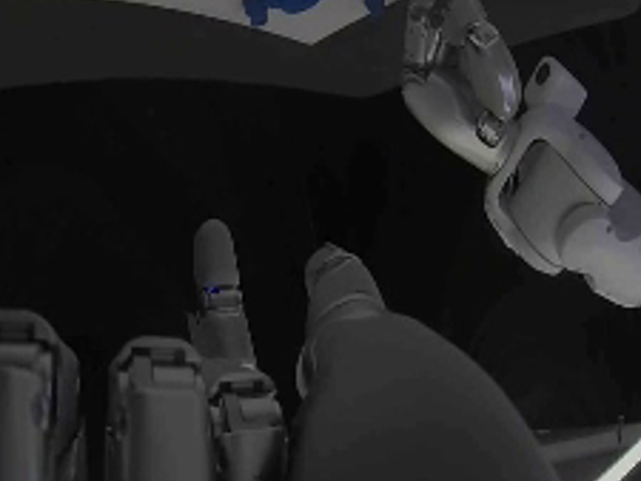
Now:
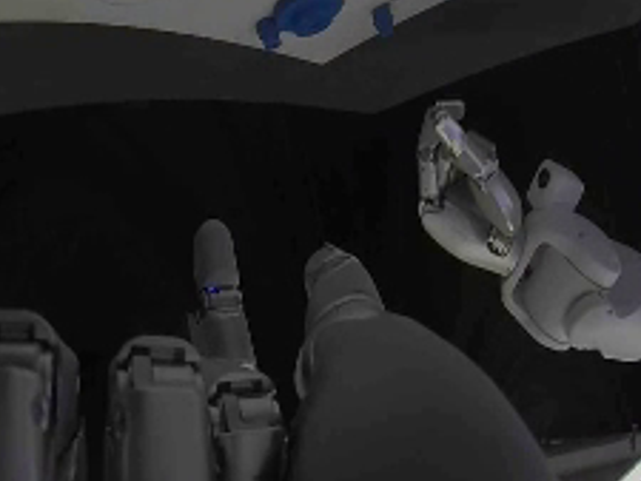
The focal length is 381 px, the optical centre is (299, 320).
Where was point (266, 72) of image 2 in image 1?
[253, 51]
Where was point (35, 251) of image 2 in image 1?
[19, 236]
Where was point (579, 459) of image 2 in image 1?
[568, 450]
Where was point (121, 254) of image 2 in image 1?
[106, 238]
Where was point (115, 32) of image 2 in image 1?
[96, 6]
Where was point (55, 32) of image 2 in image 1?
[35, 5]
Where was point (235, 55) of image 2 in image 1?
[221, 32]
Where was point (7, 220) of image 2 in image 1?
out of view
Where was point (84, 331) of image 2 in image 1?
[68, 317]
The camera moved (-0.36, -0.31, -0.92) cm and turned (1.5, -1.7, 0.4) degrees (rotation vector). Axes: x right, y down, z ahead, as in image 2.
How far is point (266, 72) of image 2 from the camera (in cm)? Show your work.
In image 1: (253, 51)
Lens distortion: too large to triangulate
Estimated depth ~ 43.2 cm
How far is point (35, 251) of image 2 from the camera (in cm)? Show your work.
In image 1: (19, 236)
Lens distortion: too large to triangulate
Estimated depth ~ 65.4 cm
